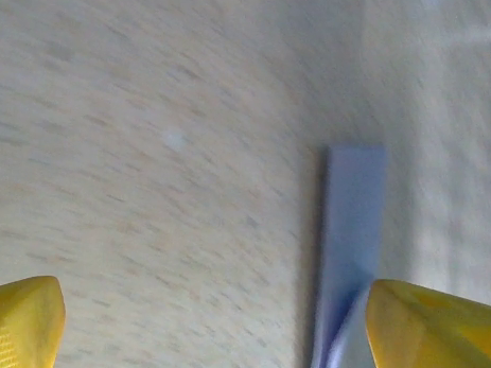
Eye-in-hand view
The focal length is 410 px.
Query: Does the smooth pale lilac paper sheet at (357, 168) appear on the left or right relative to the tool tip? Format: JSON
Result: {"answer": "right"}
Query: Along the gripper's pointing direction, how far is the fingertip plane from the smooth pale lilac paper sheet, in mm? A rough figure will do. Format: JSON
Result: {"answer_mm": 202}
